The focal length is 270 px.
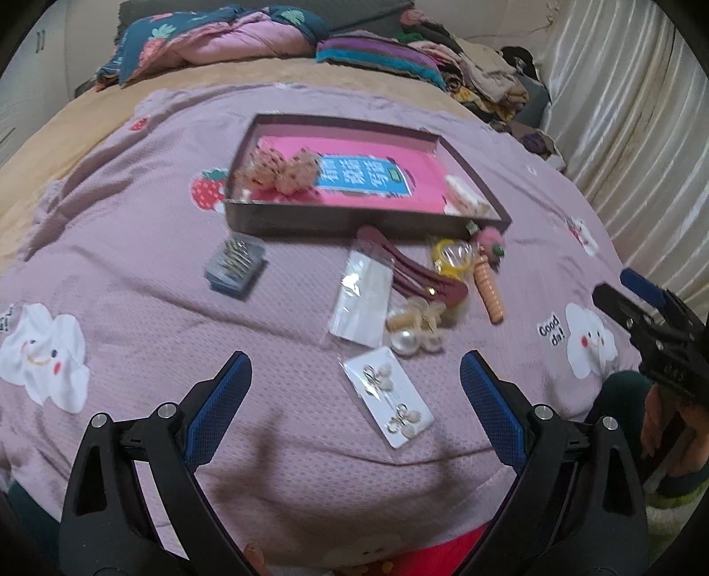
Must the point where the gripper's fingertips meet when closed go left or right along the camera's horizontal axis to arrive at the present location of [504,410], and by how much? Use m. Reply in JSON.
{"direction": "right", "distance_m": 0.047}

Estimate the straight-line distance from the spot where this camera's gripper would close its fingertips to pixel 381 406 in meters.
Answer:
0.05

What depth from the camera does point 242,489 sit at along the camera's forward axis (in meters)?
0.11

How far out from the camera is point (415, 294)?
0.714 feet

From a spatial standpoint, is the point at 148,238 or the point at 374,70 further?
the point at 374,70

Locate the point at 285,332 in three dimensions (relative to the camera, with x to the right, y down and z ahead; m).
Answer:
(-0.047, 0.034, 0.181)

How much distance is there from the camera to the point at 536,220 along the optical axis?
0.36 metres

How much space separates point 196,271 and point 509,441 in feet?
0.74

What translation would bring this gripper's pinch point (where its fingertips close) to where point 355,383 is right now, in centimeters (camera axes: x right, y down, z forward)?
(0.1, 2.7, 2.9)

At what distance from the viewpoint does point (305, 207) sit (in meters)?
0.21

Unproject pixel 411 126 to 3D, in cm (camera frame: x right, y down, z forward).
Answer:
(11.5, -31.4, 47.6)

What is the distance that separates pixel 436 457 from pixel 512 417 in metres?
0.11

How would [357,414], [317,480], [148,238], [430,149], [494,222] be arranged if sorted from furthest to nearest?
[430,149] → [494,222] → [148,238] → [357,414] → [317,480]

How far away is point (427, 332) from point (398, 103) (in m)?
0.62

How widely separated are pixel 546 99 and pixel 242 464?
2.28 metres

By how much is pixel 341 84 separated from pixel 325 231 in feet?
2.20

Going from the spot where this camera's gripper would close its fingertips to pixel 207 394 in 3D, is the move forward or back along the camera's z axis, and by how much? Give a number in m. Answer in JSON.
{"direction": "back", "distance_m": 0.055}

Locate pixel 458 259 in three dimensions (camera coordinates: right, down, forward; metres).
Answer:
(0.097, -0.021, 0.241)

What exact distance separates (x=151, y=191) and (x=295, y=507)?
0.33 metres

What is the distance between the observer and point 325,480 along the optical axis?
129 millimetres

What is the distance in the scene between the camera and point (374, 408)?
152 millimetres

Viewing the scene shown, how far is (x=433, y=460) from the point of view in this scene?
0.15 meters

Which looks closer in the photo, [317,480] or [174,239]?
[317,480]

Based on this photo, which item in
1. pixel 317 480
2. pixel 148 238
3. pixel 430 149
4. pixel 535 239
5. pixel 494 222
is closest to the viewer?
pixel 317 480

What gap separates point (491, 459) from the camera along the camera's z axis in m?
0.16

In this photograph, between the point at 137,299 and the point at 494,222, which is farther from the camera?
the point at 494,222

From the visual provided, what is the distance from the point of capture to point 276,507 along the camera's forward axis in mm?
113
